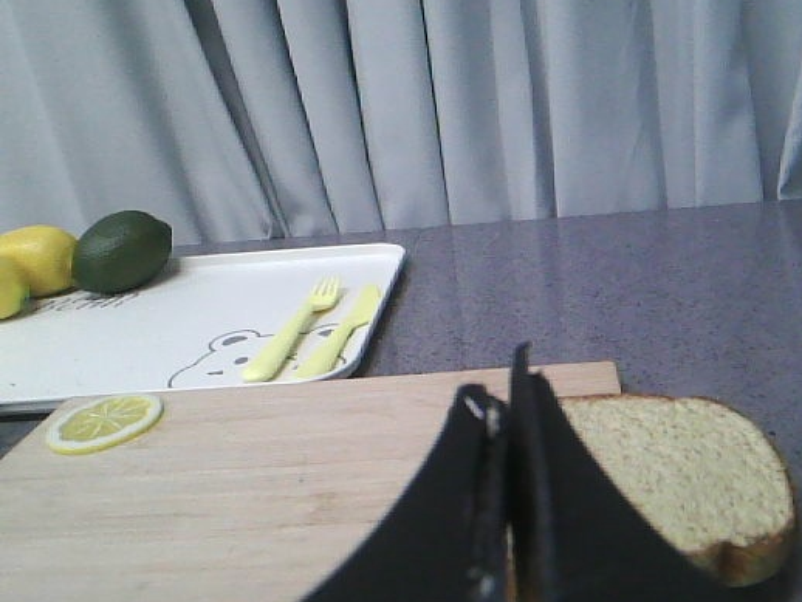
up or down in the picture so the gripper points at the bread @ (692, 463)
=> Down.
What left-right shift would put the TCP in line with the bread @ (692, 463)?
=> 8.0 centimeters right.
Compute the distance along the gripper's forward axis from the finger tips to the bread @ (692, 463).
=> 16.9 centimeters.
